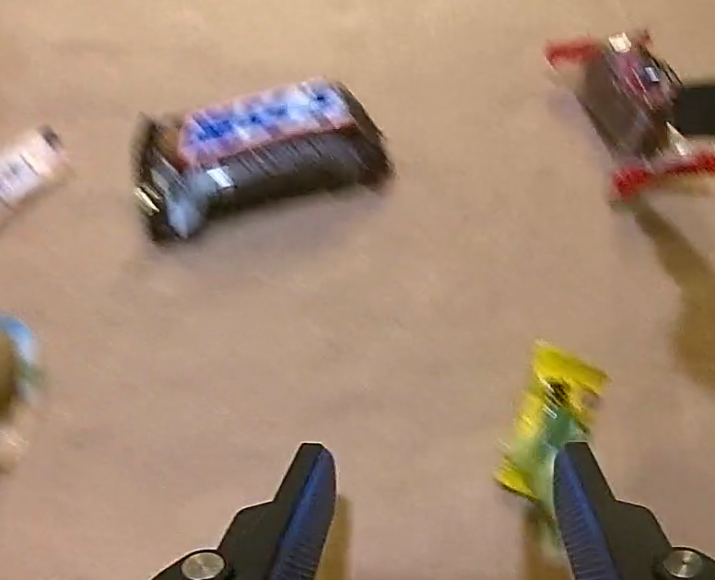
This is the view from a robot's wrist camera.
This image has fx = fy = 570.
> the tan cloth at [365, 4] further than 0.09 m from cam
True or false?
true
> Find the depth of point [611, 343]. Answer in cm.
Seen from the camera, point [611, 343] lies at a depth of 18.1 cm.
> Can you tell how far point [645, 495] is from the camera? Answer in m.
Looking through the camera, point [645, 495] is about 0.163 m away.
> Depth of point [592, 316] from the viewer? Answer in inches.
Along the camera's viewing axis, point [592, 316] is 7.2 in out.
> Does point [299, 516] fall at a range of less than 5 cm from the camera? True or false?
false
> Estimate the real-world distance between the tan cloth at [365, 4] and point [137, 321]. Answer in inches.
Going straight from the tan cloth at [365, 4] to point [137, 321] covers 6.0 in.
